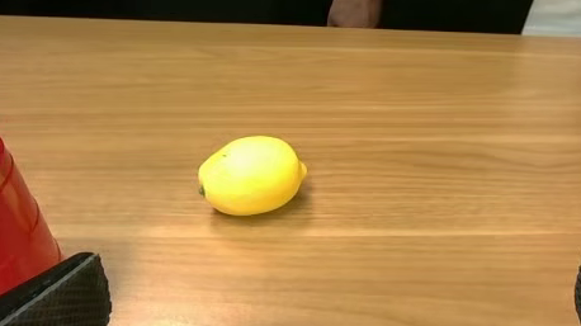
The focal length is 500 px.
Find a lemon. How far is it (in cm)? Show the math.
Position in the image: (254, 175)
Edge pixels: (211, 204), (292, 150)
Size in pixels = sqrt((292 - 211)**2 + (204 - 150)**2) = 97 px
True size ~ 6.0 cm
Depth = focal length * true size / size in pixels = 500 * 6.0 / 97 = 30.9 cm
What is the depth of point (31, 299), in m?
0.067
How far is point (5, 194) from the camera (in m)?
0.189
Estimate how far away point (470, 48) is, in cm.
58.8
